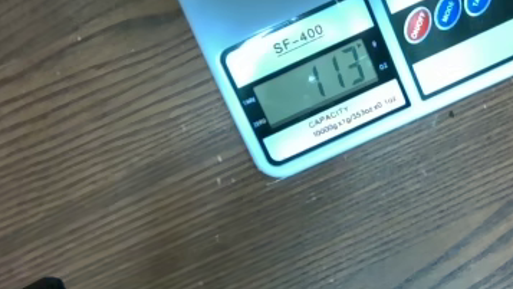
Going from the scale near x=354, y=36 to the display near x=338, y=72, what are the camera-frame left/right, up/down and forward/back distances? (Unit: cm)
left 0.7, down 1.5, forward 0.2
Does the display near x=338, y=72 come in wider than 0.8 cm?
yes
